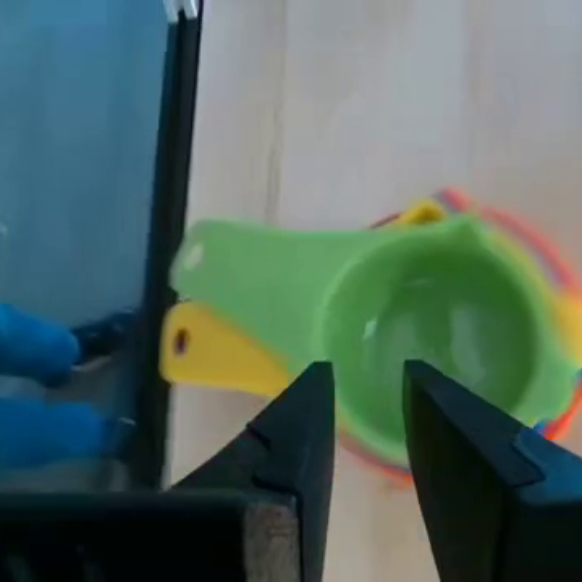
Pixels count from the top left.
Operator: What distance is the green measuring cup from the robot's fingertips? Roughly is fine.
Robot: 6 centimetres
